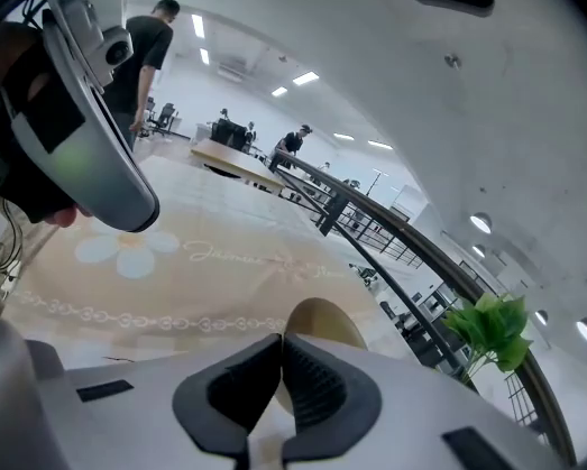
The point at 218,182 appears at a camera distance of 0.695 metres.
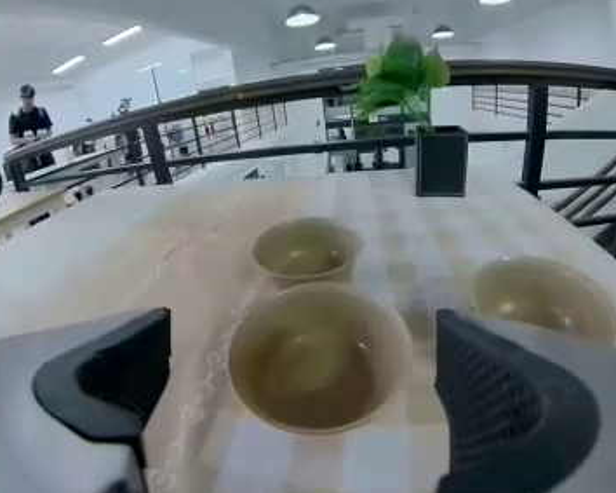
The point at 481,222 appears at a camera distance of 0.358 metres.
